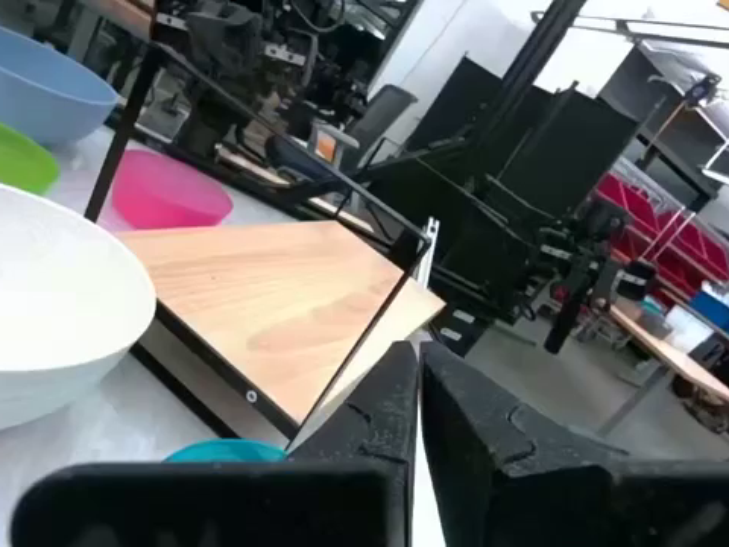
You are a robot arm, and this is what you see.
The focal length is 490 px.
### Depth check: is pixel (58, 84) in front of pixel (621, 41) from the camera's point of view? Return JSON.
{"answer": true}

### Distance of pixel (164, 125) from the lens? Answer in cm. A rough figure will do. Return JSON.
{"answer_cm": 71}

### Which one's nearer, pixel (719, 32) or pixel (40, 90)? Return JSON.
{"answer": "pixel (40, 90)"}

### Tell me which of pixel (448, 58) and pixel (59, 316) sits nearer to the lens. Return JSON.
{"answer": "pixel (59, 316)"}

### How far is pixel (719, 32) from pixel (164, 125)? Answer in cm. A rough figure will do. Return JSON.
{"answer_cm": 343}

